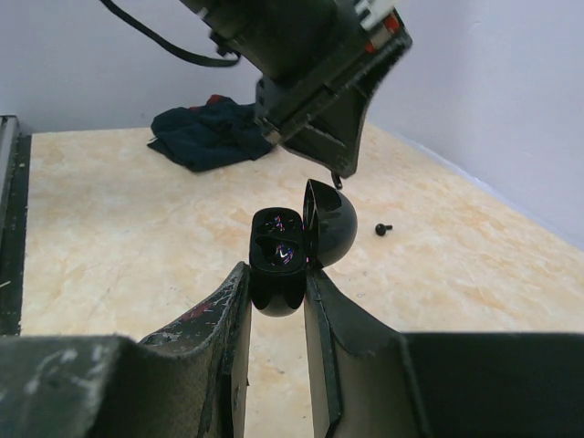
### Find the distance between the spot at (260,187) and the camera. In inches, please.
21.6 inches

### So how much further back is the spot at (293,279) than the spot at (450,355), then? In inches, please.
3.5 inches

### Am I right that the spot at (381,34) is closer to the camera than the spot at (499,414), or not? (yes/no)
no

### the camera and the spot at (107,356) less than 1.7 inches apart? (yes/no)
yes

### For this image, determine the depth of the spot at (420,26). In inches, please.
29.1 inches

